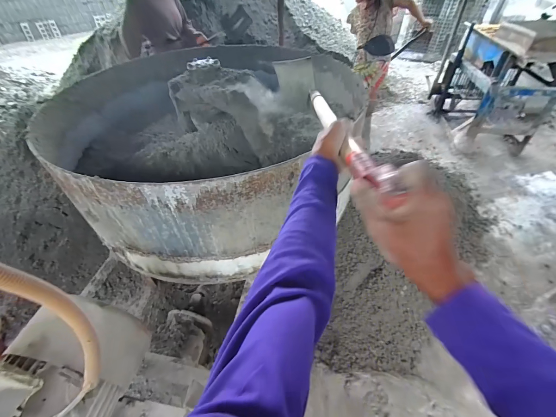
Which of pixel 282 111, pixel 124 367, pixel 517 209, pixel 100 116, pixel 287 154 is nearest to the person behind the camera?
pixel 124 367

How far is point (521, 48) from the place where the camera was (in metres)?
1.957

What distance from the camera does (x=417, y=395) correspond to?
1187 millimetres

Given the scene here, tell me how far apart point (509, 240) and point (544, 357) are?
2.239m

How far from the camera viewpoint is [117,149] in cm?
133.2

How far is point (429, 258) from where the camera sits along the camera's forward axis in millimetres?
257

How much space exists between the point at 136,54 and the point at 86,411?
245.8cm

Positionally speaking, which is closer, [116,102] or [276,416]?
[276,416]

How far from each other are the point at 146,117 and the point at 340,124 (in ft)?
5.711

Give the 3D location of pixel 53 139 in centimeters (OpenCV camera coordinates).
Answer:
(-91.9, -28.1, 108.8)

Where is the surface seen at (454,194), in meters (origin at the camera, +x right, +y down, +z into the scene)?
(1.348, -0.108, 2.037)

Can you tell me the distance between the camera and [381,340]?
1312mm

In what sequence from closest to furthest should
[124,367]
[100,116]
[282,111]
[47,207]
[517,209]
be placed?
[124,367] → [282,111] → [100,116] → [47,207] → [517,209]

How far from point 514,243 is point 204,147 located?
2197 millimetres

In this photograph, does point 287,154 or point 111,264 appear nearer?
point 287,154

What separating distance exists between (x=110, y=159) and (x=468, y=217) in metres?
2.375

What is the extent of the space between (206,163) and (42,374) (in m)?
0.774

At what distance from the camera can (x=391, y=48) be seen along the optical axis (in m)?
2.212

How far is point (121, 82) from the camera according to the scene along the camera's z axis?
1.594 m

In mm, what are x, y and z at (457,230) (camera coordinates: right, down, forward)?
(1246, 156, 1849)

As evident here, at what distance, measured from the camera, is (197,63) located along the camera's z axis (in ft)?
3.664

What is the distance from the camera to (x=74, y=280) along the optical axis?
5.496ft

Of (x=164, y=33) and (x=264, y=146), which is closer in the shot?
(x=264, y=146)
